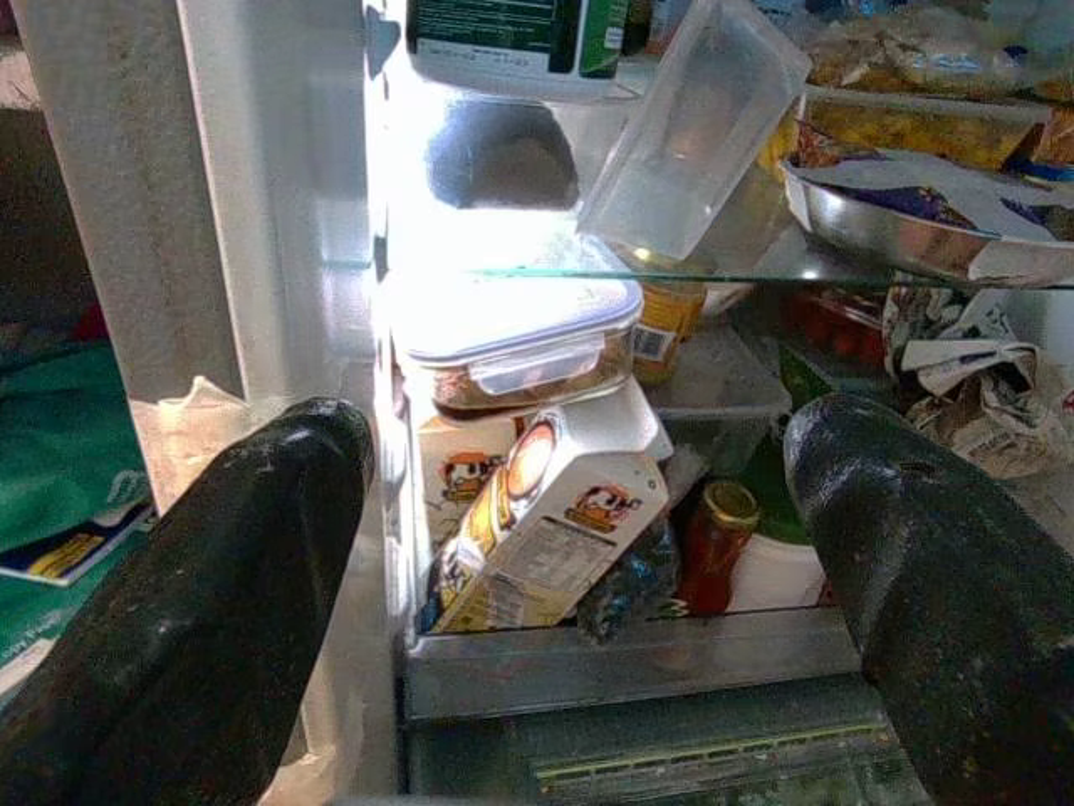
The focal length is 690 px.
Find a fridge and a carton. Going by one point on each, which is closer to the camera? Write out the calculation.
Fridge: pixel (240, 141), depth ≈ 11.9 cm
Carton: pixel (557, 512), depth ≈ 38.1 cm
Comparison: 11.9 < 38.1
Closer: fridge
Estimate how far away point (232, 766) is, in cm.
6.5
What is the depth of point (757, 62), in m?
0.245
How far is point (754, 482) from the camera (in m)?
0.452
